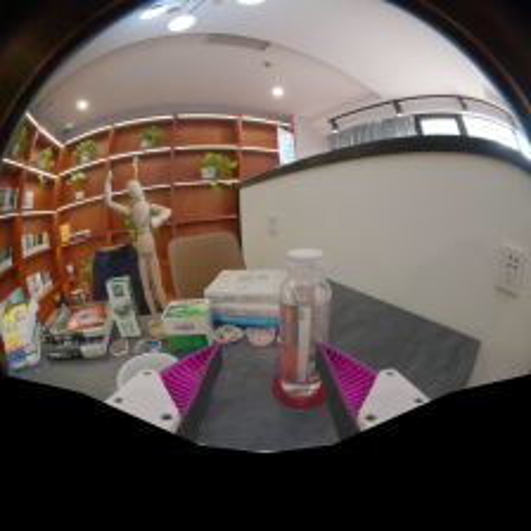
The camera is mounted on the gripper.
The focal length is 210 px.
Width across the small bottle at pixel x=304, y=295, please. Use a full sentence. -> To grasp the small bottle at pixel x=304, y=295, the gripper must open about 5.1 cm.
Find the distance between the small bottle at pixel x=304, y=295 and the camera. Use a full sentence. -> From where the picture was taken, the small bottle at pixel x=304, y=295 is about 20.0 cm away.
